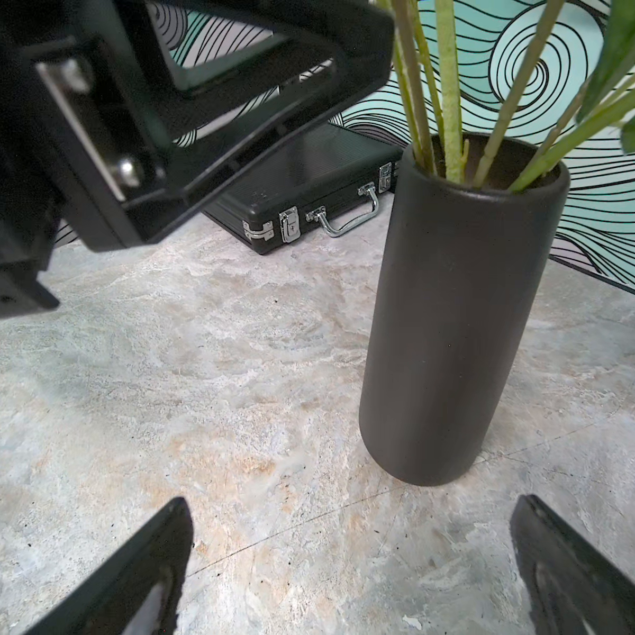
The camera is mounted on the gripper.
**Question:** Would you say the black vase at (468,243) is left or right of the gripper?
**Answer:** Right.

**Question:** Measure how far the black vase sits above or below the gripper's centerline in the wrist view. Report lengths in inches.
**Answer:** 1.8 inches up.

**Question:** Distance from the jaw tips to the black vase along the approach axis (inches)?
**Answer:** 3.4 inches.

